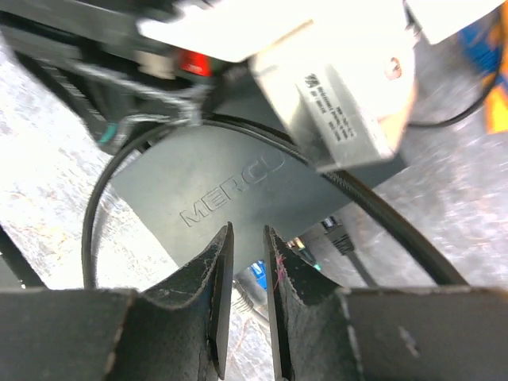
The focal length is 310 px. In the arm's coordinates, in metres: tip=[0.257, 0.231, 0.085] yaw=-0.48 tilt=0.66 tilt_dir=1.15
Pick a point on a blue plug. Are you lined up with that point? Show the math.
Blue plug: pixel (259, 275)
Where the gripper would land, going straight down: (252, 208)
Gap right in the image ≈ 0.004 m
Gap up in the image ≈ -0.055 m
Image right, in the arm's axes = (cos(yaw), sin(yaw)) = (cos(-0.48), sin(-0.48)) = (0.887, -0.462)
Image up, in the arm's axes = (-sin(yaw), cos(yaw)) = (0.462, 0.887)
Move = gap right · image right + gap up · image up = 0.004 · (0.887, -0.462) + (-0.055) · (0.462, 0.887) = (-0.022, -0.051) m
Goal = tip + move = (0.257, 0.231) + (-0.022, -0.051) = (0.235, 0.180) m
Length of the move = √((-0.022)² + (-0.051)²) = 0.056 m
Lined up (within 0.02 m)? 0.056 ≥ 0.02, so no
